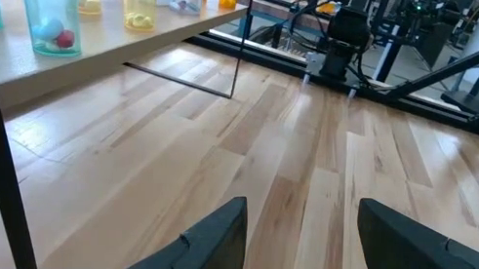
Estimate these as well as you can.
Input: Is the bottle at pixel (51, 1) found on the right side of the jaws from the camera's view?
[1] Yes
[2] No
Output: 2
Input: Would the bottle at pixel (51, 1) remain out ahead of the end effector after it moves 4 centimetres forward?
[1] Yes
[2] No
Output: 1
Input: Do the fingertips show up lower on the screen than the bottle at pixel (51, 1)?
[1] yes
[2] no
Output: 1
